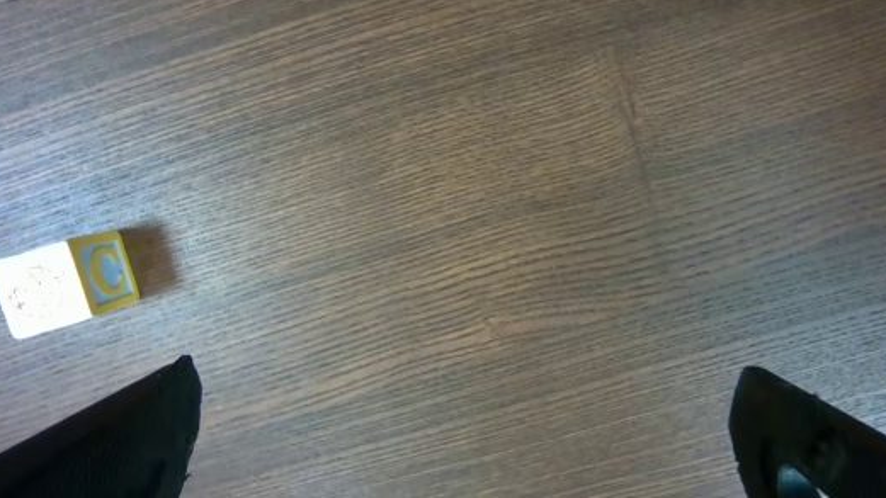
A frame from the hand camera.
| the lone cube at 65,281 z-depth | 19 cm. |
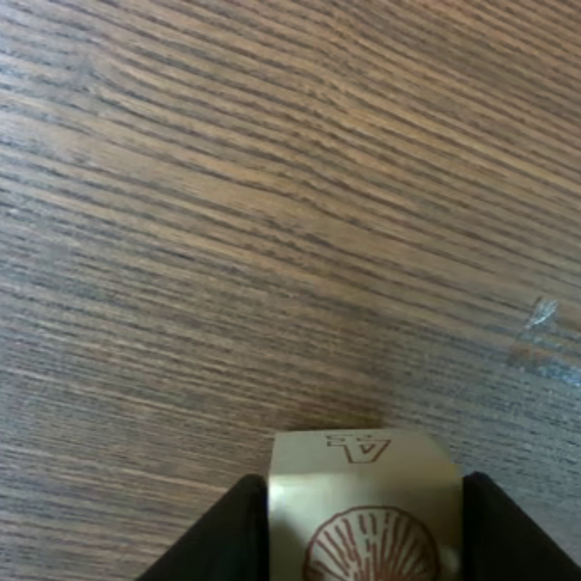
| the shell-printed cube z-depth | 8 cm. |
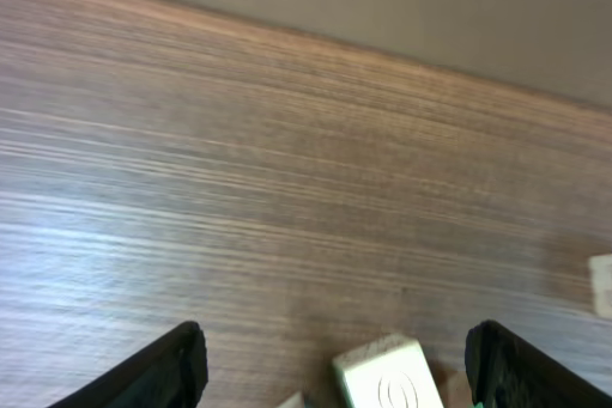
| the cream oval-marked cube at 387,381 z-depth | 13 cm. |
